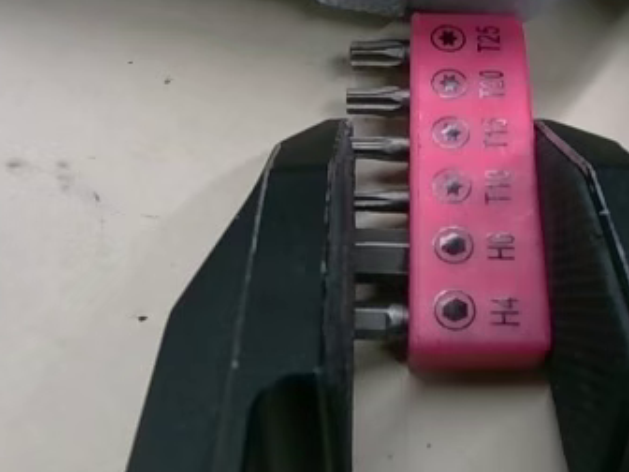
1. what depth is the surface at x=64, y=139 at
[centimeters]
11.5
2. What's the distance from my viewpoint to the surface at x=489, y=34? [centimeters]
9.7
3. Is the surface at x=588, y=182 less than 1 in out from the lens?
No
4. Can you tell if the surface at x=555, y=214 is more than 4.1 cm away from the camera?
Yes
